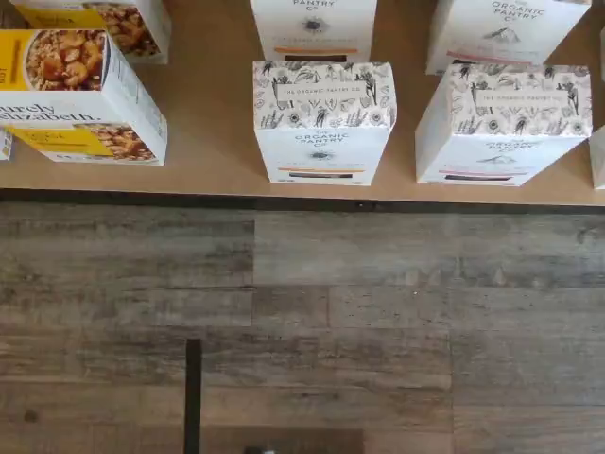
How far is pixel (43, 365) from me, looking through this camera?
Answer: 71.2 cm or so.
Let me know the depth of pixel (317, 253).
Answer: 73.2 cm, roughly.
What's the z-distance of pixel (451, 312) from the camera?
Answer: Close to 71.5 cm.
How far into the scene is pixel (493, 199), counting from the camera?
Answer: It's roughly 67.3 cm from the lens.
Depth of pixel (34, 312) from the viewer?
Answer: The depth is 72.4 cm.
